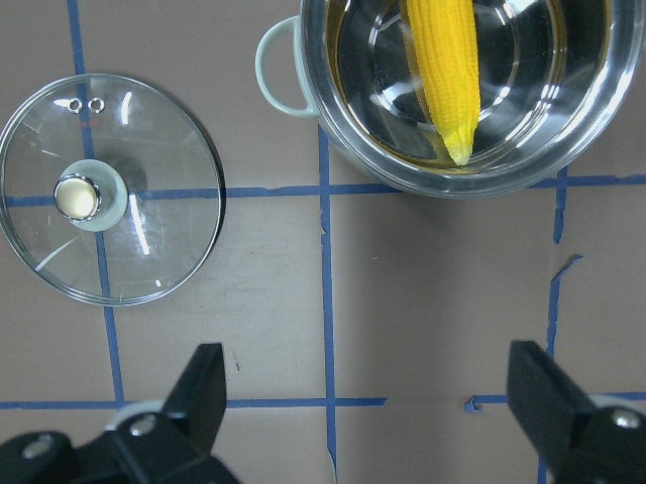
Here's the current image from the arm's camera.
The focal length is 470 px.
the surface at 63,455 or the lid seen at 111,188 in front = the surface at 63,455
pixel of the corn = 445,71
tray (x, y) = not in the image
the surface at 545,90 vs the surface at 558,246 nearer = the surface at 545,90
